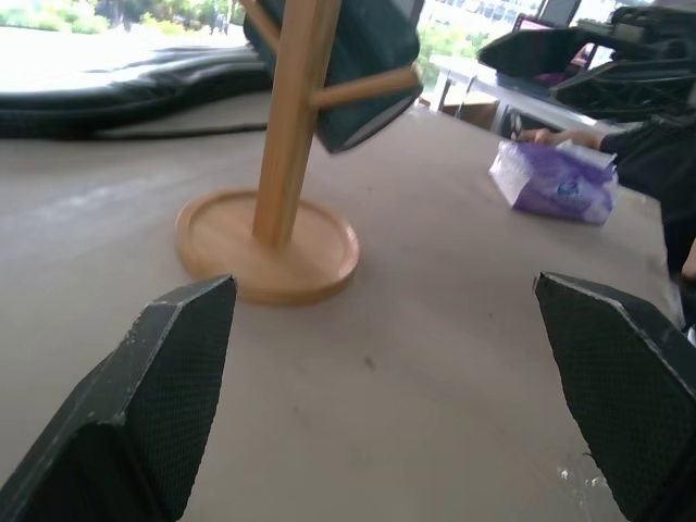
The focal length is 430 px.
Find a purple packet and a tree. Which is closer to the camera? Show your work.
Purple packet: at (556, 184), depth ≈ 45.5 cm
Tree: at (266, 245), depth ≈ 28.0 cm
Comparison: 28.0 < 45.5
Closer: tree
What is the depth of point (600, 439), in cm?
7.4
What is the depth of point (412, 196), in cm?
43.0
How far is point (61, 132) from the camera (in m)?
0.345
